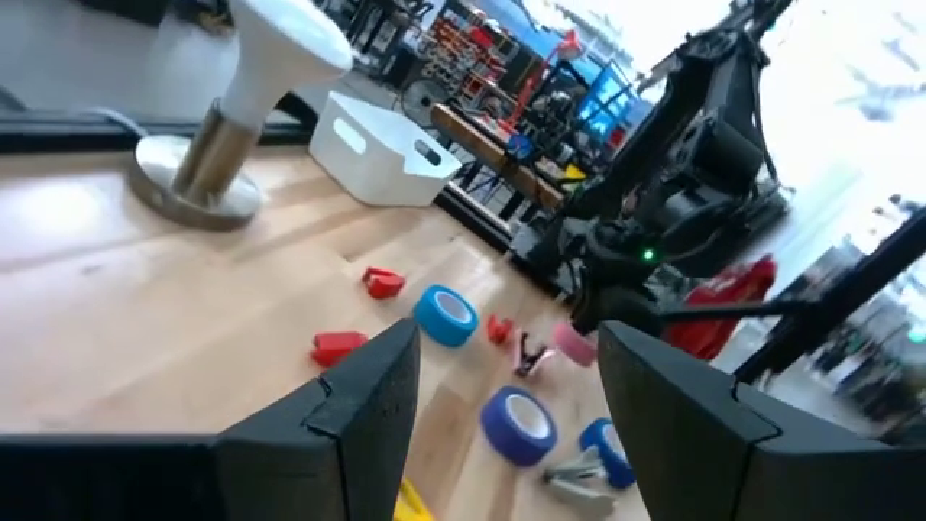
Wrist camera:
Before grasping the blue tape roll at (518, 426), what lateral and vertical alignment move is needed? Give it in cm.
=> right 3.1 cm / down 19.4 cm
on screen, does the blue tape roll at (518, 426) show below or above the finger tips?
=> below
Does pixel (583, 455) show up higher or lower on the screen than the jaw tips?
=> lower
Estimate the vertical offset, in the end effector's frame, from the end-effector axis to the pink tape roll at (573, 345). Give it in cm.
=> down 21.3 cm
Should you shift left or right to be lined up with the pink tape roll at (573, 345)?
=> right
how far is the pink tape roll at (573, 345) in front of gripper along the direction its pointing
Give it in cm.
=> 37.6 cm
